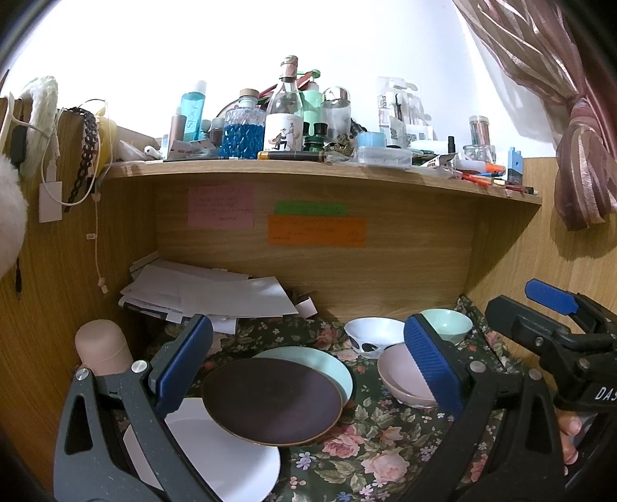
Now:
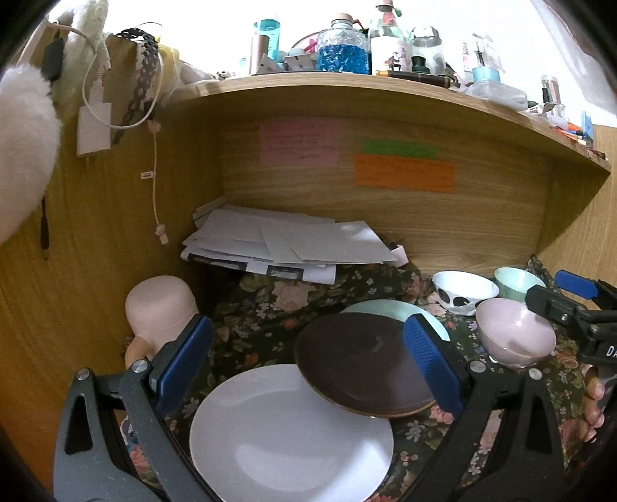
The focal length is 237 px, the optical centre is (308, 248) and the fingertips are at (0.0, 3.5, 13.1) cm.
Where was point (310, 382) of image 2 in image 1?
[213, 415]
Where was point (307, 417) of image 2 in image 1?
[212, 442]
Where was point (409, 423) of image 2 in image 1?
[301, 453]
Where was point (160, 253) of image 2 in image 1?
[100, 301]
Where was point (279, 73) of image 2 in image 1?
[181, 161]
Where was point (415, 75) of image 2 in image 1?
[292, 153]
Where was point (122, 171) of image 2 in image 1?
[71, 233]
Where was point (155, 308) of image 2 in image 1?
[97, 344]
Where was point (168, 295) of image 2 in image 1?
[107, 335]
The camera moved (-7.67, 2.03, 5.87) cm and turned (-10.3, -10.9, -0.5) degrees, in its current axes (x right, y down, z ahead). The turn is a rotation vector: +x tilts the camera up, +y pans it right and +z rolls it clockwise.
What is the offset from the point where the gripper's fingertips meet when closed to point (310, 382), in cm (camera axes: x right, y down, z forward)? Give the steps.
Match in image 1: (213, 415)
Lens distortion: too large to triangulate
Depth ≈ 21.8 cm
Right of the camera ≈ 0.2 cm
Down from the camera ≈ 13.8 cm
Offset = (right, down, depth) - fingertips = (0.2, 13.8, 21.8) - (0.0, 3.5, 13.1) = (0.2, 10.3, 8.7) cm
If I closed now, would that point be between the fingertips? no
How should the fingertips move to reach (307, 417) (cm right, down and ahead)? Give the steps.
Match in image 1: (212, 442)
Lens distortion: too large to triangulate
Depth ≈ 21.0 cm
Right of the camera ≈ -0.1 cm
Down from the camera ≈ 18.3 cm
Offset = (right, down, depth) - fingertips = (-0.1, 18.3, 21.0) - (0.0, 3.5, 13.1) = (-0.1, 14.8, 7.9) cm
If I closed now, would that point be between the fingertips? no
